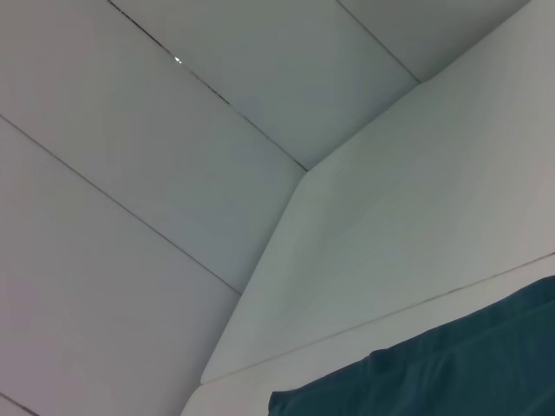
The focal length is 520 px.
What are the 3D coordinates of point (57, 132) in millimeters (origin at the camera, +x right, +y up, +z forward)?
(-438, 154, 1033)

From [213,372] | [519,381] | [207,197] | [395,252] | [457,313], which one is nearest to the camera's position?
[519,381]

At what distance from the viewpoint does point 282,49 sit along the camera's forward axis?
3.679 feet

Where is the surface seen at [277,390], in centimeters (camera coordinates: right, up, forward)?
(-0.7, -23.6, 69.2)

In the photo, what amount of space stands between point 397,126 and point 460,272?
536 mm

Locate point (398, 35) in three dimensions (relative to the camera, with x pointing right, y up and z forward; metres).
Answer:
(0.224, 0.337, 1.017)

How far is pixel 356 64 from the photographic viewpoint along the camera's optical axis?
1.092 m

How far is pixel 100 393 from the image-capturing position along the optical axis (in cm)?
92.0

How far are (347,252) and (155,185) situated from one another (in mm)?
501

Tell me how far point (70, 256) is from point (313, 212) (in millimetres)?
474

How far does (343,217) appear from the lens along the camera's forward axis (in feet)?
2.996

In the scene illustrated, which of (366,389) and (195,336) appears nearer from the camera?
(366,389)

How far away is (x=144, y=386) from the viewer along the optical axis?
3.173 feet

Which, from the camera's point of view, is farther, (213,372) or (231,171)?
(231,171)

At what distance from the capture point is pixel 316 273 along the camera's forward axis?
33.45 inches

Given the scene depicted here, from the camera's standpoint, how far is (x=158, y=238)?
1.080 meters

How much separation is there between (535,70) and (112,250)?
778 millimetres

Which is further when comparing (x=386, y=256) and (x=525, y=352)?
(x=386, y=256)

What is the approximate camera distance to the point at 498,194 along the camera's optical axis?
55.7 centimetres

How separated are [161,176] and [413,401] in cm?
80.5

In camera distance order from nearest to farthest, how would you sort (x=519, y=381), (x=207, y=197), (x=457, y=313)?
(x=519, y=381) < (x=457, y=313) < (x=207, y=197)

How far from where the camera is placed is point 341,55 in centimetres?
108.6

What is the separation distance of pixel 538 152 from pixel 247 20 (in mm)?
725
